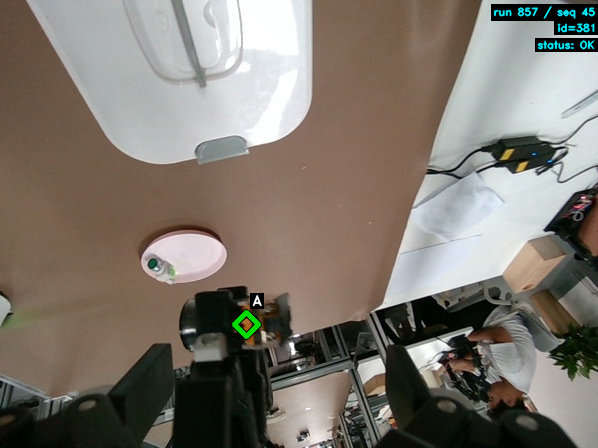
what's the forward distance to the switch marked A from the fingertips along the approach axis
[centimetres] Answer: Approximately 12.4 cm.
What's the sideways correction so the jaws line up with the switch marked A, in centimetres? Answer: Left by 3.5 cm.
